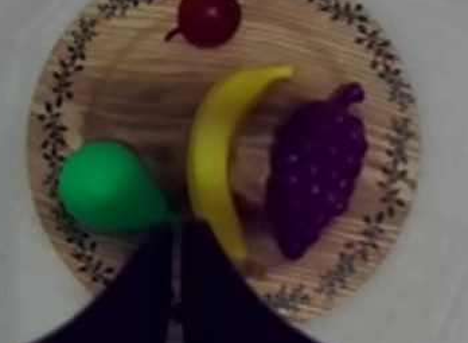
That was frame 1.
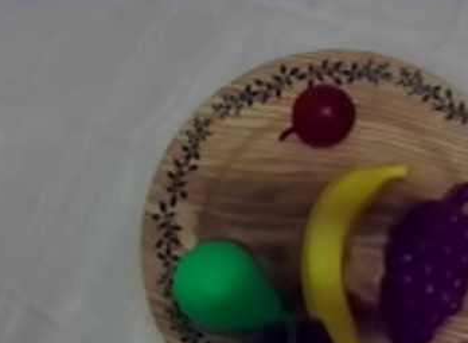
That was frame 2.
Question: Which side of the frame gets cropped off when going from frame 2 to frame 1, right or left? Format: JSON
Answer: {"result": "left"}

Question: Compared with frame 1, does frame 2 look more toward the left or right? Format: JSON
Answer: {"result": "left"}

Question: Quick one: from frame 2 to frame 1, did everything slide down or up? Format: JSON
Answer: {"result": "up"}

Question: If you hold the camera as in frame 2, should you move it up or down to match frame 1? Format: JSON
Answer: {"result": "down"}

